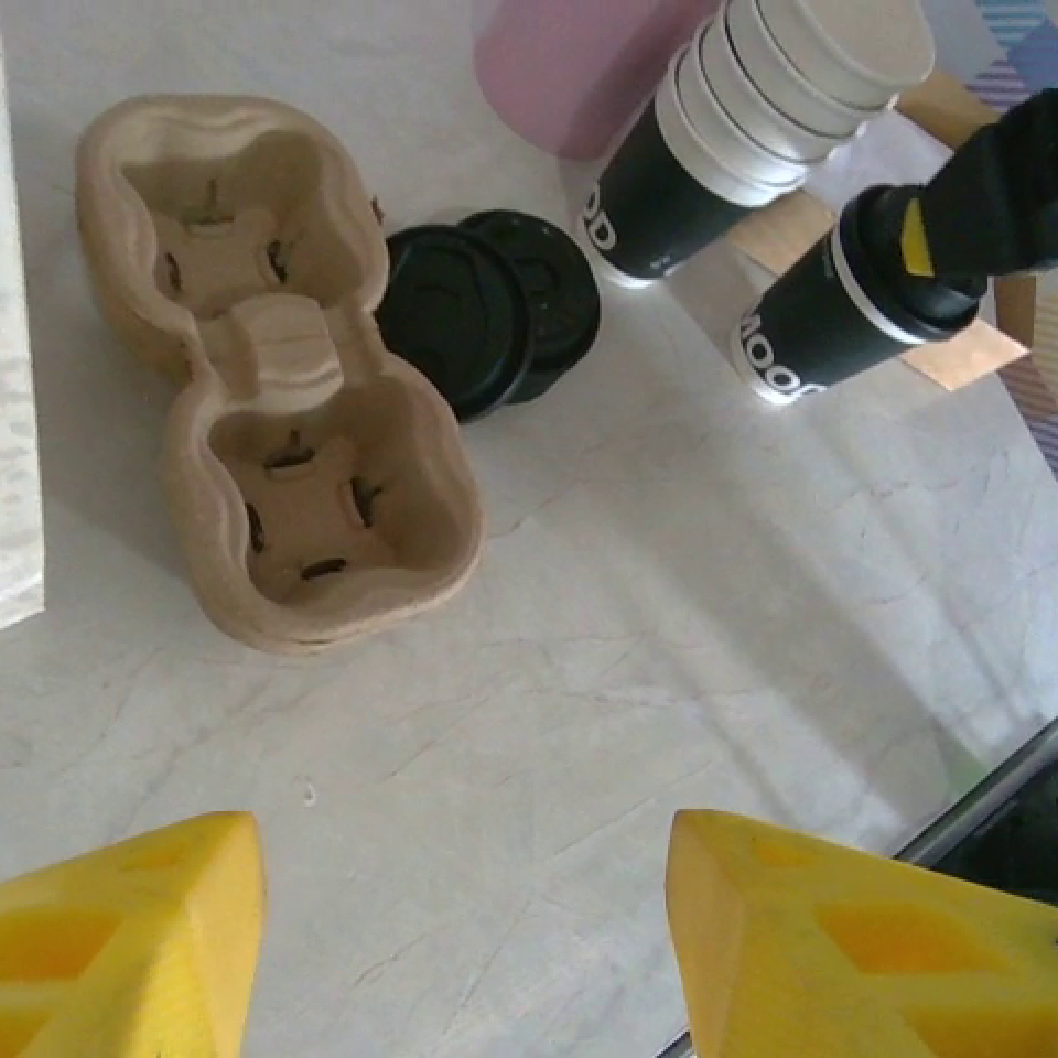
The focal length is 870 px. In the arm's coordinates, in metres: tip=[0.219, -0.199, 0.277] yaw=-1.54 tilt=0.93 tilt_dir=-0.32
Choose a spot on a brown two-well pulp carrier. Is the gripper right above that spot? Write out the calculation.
Brown two-well pulp carrier: pixel (283, 375)
Spot straight below the gripper: (157, 886)
Offset right in the picture ~ 0.013 m
Offset up in the picture ~ 0.170 m
Picture right, in the arm's axes = (cos(yaw), sin(yaw)) = (cos(-1.54), sin(-1.54)) = (0.031, -1.000)
Picture up, in the arm's axes = (-sin(yaw), cos(yaw)) = (1.000, 0.031)
Move = offset right * picture right + offset up * picture up = 0.013 * (0.031, -1.000) + 0.170 * (1.000, 0.031) = (0.170, -0.008) m
Goal = tip + move = (0.219, -0.199) + (0.170, -0.008) = (0.389, -0.207) m
Distance to move = sqrt(0.170**2 + (-0.008)**2) = 0.170 m
Lined up (within 0.02 m)? 0.170 >= 0.02, so no
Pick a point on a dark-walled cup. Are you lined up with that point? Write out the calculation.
Dark-walled cup: pixel (816, 331)
Spot straight below the gripper: (157, 886)
Offset right in the picture ~ 0.296 m
Offset up in the picture ~ 0.274 m
Picture right, in the arm's axes = (cos(yaw), sin(yaw)) = (cos(-1.54), sin(-1.54)) = (0.031, -1.000)
Picture up, in the arm's axes = (-sin(yaw), cos(yaw)) = (1.000, 0.031)
Move = offset right * picture right + offset up * picture up = 0.296 * (0.031, -1.000) + 0.274 * (1.000, 0.031) = (0.283, -0.288) m
Goal = tip + move = (0.219, -0.199) + (0.283, -0.288) = (0.502, -0.487) m
Distance to move = sqrt(0.283**2 + (-0.288)**2) = 0.404 m
Lined up (within 0.02 m)? 0.404 >= 0.02, so no
